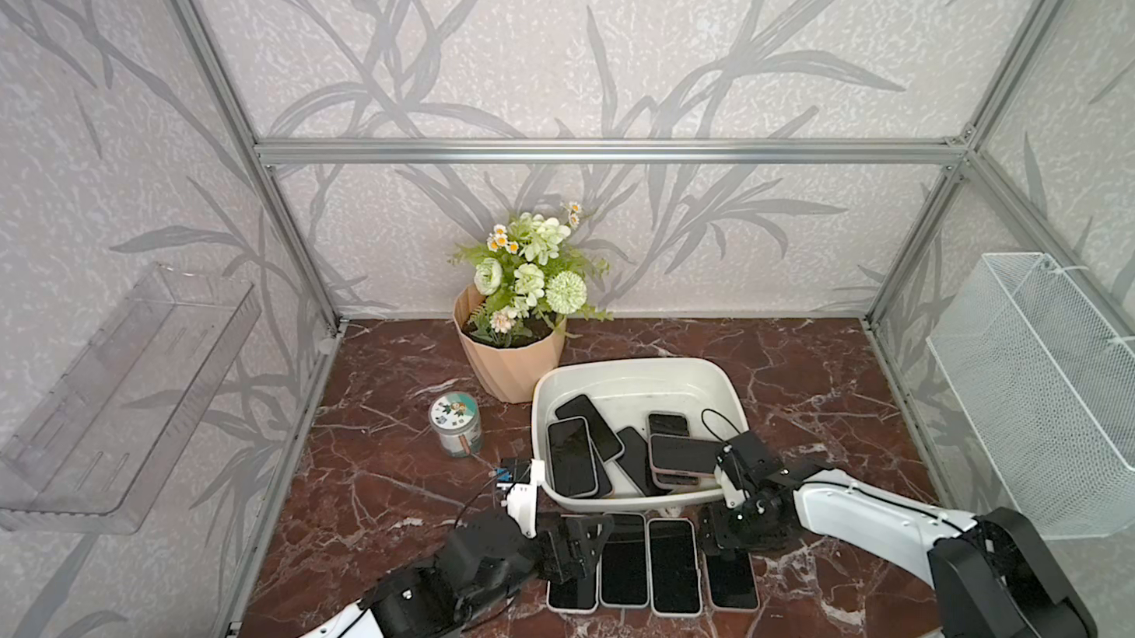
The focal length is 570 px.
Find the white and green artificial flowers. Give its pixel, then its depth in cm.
(530, 284), 85.7 cm
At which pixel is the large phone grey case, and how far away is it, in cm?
(577, 476), 94.9 cm
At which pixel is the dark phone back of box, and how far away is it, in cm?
(580, 409), 105.7 cm
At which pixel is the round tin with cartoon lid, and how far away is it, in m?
(454, 413), 0.972 m
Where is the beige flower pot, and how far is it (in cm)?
(511, 374), 98.6 cm
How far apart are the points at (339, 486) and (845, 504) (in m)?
0.79
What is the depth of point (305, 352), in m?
1.18
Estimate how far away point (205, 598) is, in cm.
86.6
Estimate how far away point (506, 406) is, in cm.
108.5
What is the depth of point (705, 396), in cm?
108.3
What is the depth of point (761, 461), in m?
0.74
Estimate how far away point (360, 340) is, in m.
1.20
